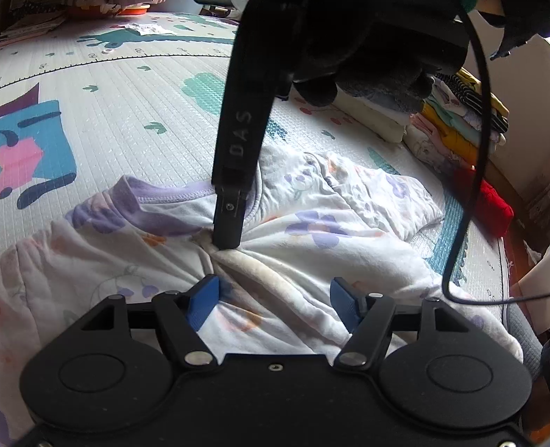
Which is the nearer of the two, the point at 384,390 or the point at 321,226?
the point at 384,390

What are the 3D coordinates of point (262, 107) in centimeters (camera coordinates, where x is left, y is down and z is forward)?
(0.5, -4.3, 8.7)

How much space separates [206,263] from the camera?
0.528 ft

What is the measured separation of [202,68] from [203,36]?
318mm

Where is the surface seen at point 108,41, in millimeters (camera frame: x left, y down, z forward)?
(383, -415, 379)

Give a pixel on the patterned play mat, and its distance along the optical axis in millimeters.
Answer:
[135,102], 265 millimeters

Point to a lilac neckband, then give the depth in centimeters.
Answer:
(169, 198), 18.6 centimeters

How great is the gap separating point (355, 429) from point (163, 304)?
7.8 cm

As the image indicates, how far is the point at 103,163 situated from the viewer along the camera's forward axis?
19.0 cm

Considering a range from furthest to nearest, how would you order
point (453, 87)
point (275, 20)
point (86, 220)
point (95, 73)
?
1. point (453, 87)
2. point (95, 73)
3. point (86, 220)
4. point (275, 20)

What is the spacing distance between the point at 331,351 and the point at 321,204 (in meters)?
0.13

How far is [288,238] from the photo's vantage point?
0.631ft

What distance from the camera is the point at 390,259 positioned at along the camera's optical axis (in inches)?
7.53

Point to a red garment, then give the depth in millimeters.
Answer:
(491, 202), 437 millimeters

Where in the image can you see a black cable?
[483, 139]

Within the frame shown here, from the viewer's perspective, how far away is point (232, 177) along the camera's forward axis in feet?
0.37

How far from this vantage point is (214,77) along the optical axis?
0.39 metres

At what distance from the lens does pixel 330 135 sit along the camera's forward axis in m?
0.41

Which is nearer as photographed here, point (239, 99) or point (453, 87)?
point (239, 99)

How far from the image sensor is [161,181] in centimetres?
20.5

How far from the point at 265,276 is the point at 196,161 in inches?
5.50
